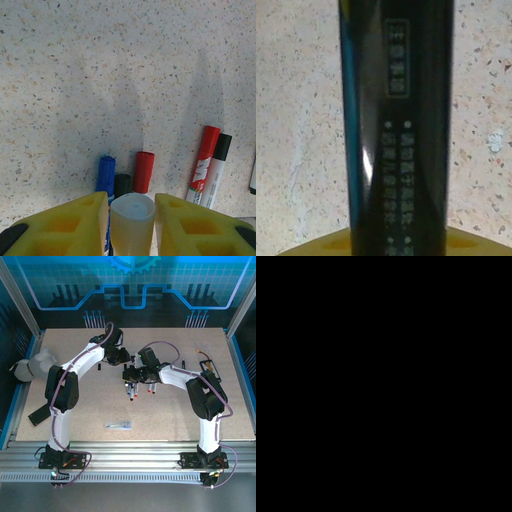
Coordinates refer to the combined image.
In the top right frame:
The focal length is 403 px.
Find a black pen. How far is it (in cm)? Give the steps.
Pixel: (395, 103)
Edge pixels: (344, 90), (451, 93)
Span in pixels = sqrt((451 - 344)^2 + (93 - 90)^2) = 107 px
Real span ≈ 1.5 cm
Distance from the camera = focal length * real span / span in pixels = 403 * 1.5 / 107 = 5.6 cm
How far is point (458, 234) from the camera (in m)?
0.082
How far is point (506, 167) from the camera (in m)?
0.166
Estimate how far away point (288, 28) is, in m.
0.310
